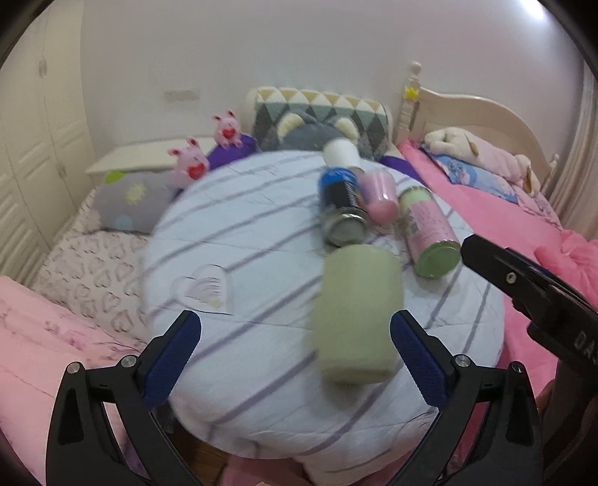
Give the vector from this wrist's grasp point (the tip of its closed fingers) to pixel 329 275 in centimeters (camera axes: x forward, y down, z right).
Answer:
(5.7, -1.0, 2.9)

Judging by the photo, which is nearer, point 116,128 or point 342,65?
point 342,65

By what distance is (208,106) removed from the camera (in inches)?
42.14

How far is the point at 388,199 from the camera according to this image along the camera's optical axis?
29.7cm

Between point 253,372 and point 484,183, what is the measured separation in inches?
51.22

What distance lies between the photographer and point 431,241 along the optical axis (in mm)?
228

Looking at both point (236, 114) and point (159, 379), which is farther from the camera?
point (236, 114)

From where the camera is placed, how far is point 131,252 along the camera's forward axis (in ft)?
2.50

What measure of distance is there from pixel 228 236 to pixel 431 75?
1348 millimetres

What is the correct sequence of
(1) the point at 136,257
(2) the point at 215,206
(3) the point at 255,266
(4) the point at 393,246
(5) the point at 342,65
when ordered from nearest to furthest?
(3) the point at 255,266, (4) the point at 393,246, (2) the point at 215,206, (1) the point at 136,257, (5) the point at 342,65

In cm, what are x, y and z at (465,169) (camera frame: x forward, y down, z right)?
(86.2, -37.6, 84.3)

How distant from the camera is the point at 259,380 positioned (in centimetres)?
16.3

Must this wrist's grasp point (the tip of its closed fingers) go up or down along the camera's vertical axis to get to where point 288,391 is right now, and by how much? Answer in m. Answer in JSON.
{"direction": "down", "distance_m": 0.083}

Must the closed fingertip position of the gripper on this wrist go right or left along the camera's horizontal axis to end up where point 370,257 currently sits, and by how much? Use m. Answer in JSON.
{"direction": "right", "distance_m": 0.062}

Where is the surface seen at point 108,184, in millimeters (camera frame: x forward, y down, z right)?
(853, -310, -939)

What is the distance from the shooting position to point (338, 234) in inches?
10.60

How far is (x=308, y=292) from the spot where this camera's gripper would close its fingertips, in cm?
10.2

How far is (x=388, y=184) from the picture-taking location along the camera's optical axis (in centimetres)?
31.4

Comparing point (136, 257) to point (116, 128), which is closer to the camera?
point (136, 257)

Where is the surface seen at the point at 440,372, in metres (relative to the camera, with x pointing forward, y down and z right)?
(0.058, 0.043, 0.050)

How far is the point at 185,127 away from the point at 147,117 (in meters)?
0.30

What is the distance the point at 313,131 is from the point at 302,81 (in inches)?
15.09

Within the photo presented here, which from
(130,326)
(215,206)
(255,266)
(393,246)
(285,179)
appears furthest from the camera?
(130,326)

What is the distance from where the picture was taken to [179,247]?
0.848ft

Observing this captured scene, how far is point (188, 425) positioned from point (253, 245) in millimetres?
211

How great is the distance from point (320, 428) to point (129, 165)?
1351 millimetres

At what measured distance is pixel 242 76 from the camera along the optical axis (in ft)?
3.11
